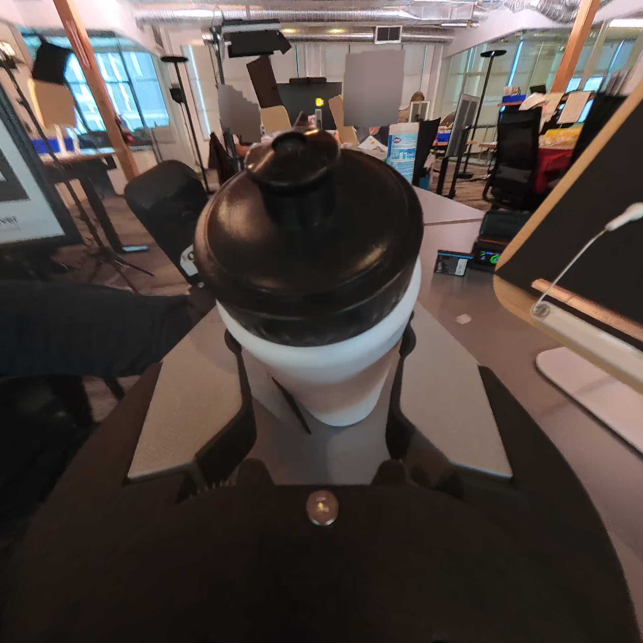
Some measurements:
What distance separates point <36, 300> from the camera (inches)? approximately 11.2 inches
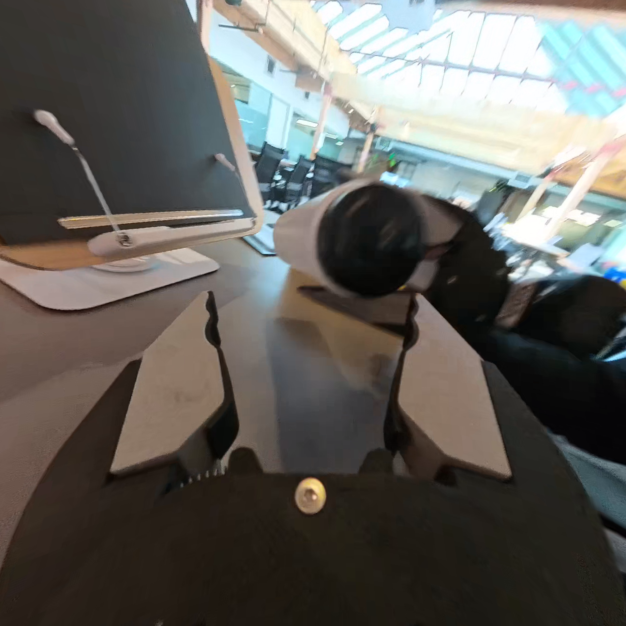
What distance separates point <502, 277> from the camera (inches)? approximately 8.3 inches
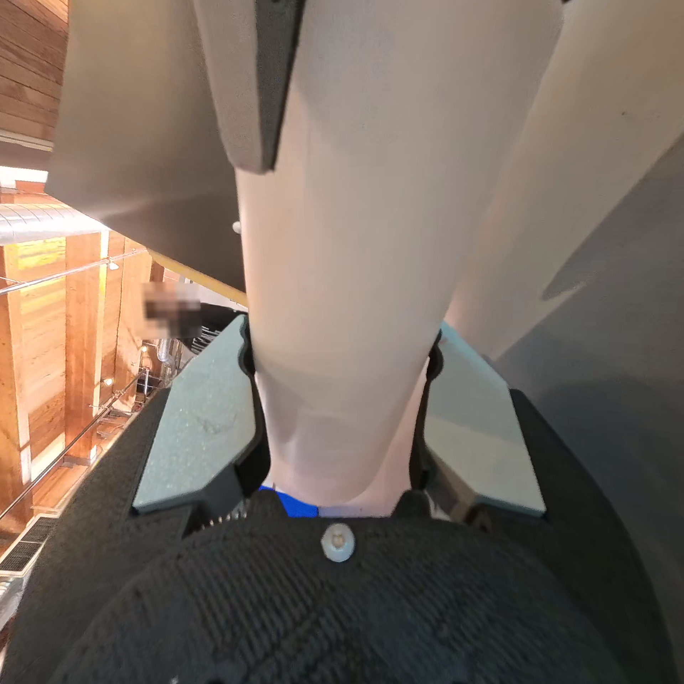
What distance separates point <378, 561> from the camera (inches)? approximately 1.9 inches
